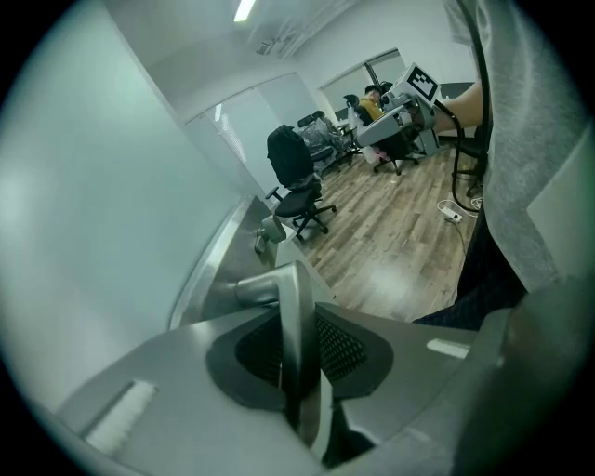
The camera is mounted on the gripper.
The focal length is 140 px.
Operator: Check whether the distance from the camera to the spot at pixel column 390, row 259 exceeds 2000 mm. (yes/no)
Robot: no
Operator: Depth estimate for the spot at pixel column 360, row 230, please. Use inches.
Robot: around 50.3 in
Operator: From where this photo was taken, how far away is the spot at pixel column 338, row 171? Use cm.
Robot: around 239.4 cm
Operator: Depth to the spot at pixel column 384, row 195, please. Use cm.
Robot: around 138.7 cm
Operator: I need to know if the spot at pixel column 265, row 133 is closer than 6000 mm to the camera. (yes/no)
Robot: yes
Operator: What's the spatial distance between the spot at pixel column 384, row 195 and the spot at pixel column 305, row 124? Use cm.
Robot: around 213.9 cm
